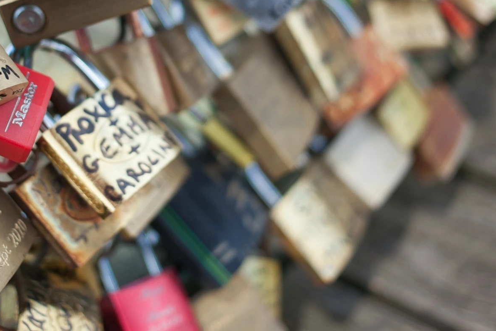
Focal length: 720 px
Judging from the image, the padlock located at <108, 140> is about 70 mm long.
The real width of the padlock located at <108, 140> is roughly 47 mm.
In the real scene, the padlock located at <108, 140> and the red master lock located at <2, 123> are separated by 48 mm, point to point.
